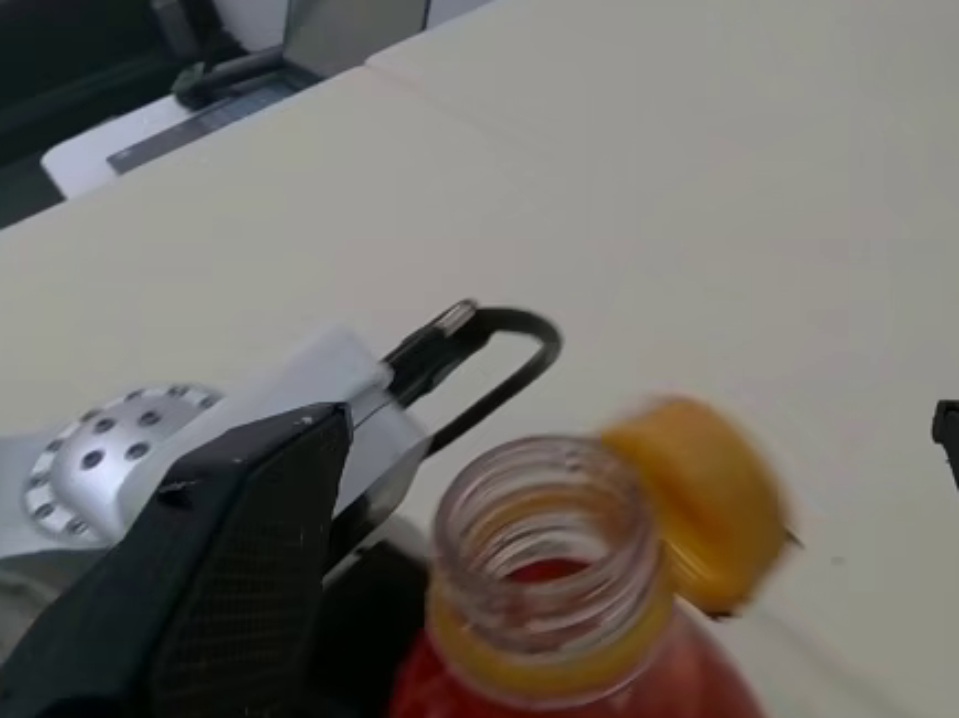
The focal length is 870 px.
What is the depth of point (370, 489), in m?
0.147
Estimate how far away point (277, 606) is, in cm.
7.9
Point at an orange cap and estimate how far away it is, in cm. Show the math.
Position in the image: (694, 504)
Endpoints: (660, 398), (754, 593)
Size in pixels = sqrt((754 - 660)^2 + (593 - 398)^2) = 216 px
Actual size: about 3.1 cm
Distance = focal length * actual size / size in pixels = 870 * 3.1 / 216 = 12.5 cm
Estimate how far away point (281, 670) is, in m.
0.079
